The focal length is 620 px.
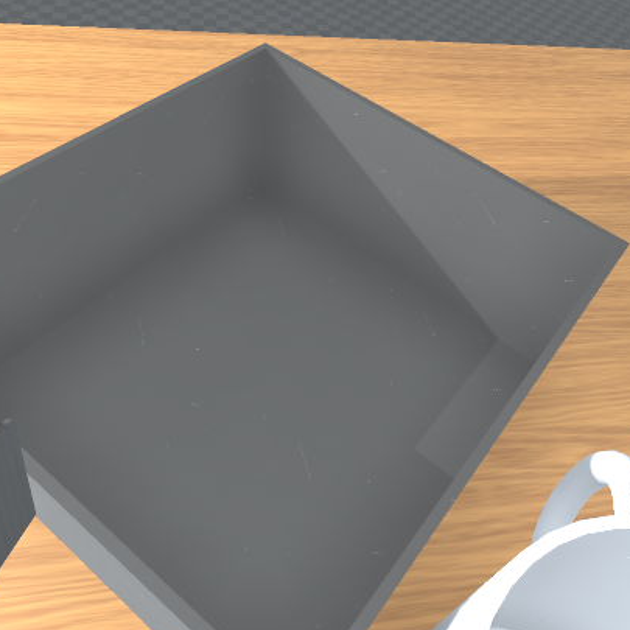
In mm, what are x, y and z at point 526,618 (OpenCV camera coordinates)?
(70, 100, 199)

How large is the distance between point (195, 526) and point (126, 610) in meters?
0.034

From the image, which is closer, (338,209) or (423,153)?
(423,153)

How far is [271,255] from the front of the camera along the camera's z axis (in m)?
0.313

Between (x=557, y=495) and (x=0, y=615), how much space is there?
18.7cm

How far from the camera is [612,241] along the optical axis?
0.225 m

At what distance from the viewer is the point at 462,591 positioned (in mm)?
223

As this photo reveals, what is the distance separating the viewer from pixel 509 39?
6.372 ft

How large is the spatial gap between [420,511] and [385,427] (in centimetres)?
3.8

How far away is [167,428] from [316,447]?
60 mm

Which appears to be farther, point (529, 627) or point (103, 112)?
point (103, 112)

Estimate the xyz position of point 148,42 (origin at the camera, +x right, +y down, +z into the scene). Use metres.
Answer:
(-0.112, -0.184, 0.426)

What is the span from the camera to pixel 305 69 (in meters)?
0.273

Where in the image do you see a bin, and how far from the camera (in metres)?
(248,355), 0.274 metres

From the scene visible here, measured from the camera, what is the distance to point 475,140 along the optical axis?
396 millimetres

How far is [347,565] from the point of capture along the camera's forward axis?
222 millimetres

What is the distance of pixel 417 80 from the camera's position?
43.3cm

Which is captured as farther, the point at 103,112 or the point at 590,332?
the point at 103,112
